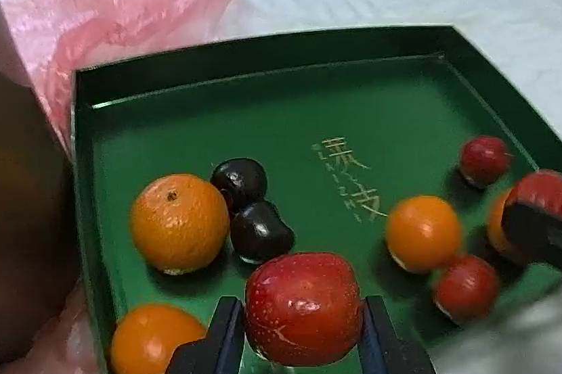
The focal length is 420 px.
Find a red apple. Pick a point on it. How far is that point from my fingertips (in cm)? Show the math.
Where the fingertips would meet: at (295, 310), depth ~ 13.1 cm
Red apple: at (303, 308), depth ~ 10.3 cm
Forward = object depth - fingertip depth = 10.3 - 13.1 = -2.8 cm
Right of the fingertips ~ 0.2 cm
Down from the fingertips ~ -0.8 cm
Straight-line distance = sqrt(forward**2 + right**2 + down**2) = sqrt((-2.8)**2 + 0.2**2 + (-0.8)**2) = 2.9 cm
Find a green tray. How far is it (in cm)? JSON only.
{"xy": [267, 63], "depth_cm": 27.8}
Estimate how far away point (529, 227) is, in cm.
13.6
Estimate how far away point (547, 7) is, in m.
0.467
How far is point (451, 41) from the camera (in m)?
0.319
